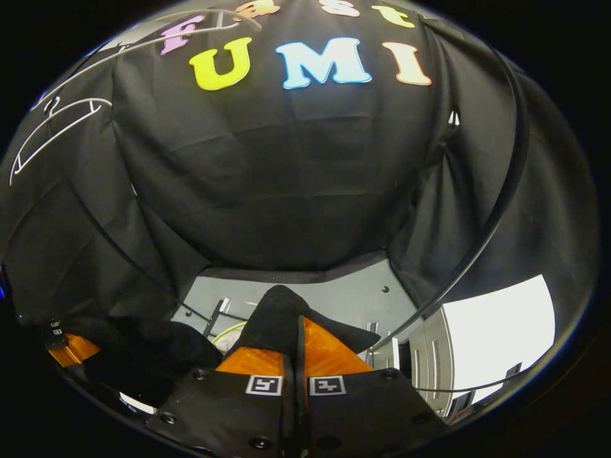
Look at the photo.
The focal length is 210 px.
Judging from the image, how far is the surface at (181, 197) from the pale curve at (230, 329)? Roughly 700 millimeters.
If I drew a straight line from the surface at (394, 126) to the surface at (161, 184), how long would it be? Roughly 1071 millimeters.
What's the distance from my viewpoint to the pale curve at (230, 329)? Roughly 560 millimeters.
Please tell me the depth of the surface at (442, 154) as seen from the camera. Roughly 744 millimeters.
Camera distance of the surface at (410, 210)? Roughly 1027 millimeters.
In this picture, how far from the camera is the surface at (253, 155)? Roughly 759 millimeters.
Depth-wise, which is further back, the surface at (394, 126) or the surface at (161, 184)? The surface at (161, 184).
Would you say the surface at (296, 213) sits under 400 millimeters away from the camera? Nope.
